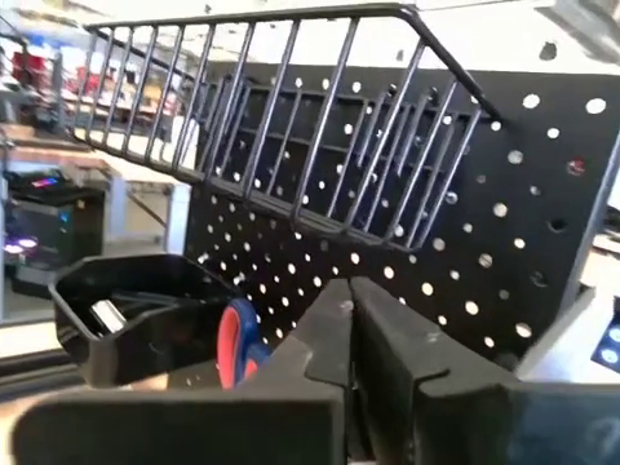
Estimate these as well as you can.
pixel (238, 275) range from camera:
32.7 cm
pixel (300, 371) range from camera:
6.2 cm
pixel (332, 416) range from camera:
3.5 cm
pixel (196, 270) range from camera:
34.7 cm
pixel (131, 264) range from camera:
34.9 cm
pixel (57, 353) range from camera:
57.5 cm
